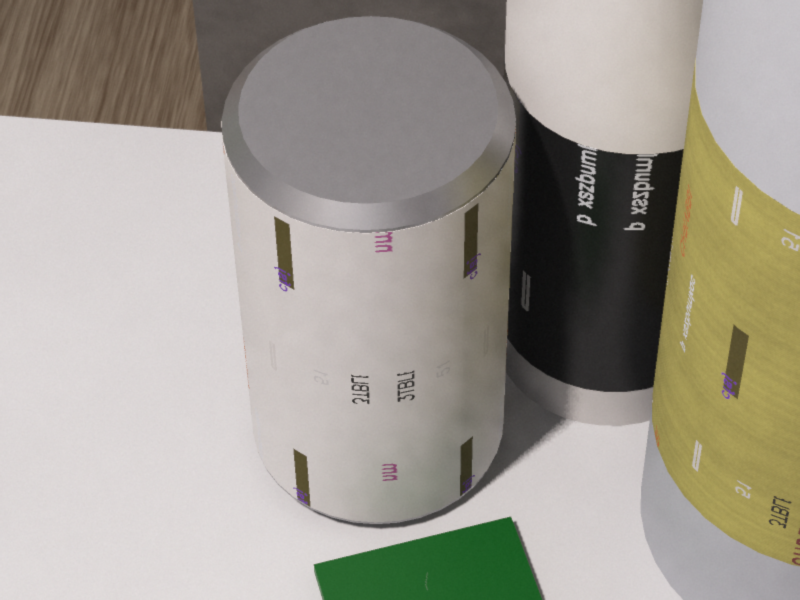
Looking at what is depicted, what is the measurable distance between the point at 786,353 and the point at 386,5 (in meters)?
0.65

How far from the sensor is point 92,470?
1.920 ft

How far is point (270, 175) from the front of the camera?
486 millimetres

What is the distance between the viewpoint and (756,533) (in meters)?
0.52

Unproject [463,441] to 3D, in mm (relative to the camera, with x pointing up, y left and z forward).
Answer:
(-35, -16, 555)

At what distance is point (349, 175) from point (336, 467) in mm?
96

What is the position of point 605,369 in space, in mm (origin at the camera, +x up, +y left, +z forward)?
(-18, -53, 573)

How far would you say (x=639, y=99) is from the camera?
497 mm

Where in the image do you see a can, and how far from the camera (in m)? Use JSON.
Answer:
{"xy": [373, 262], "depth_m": 0.489}

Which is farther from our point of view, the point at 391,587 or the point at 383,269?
the point at 391,587

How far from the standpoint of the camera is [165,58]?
6.487 ft

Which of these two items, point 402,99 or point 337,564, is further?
point 337,564

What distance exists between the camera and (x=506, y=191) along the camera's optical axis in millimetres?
502

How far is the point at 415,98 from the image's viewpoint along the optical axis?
500mm

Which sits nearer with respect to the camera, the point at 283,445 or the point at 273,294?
the point at 273,294

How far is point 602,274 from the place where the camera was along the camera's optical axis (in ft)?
1.79

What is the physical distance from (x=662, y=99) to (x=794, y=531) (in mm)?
103

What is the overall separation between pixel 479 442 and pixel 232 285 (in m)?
0.10
